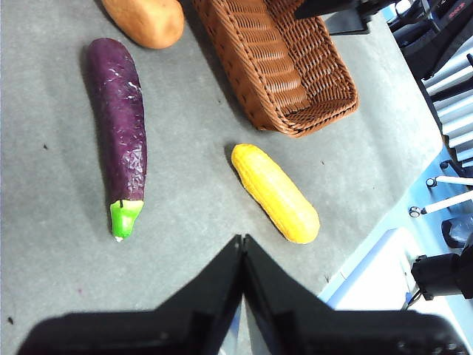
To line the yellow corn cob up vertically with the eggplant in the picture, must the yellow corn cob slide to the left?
Yes.
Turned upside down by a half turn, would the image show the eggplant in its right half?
Yes.
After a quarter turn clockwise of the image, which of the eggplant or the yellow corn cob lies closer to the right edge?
The eggplant.
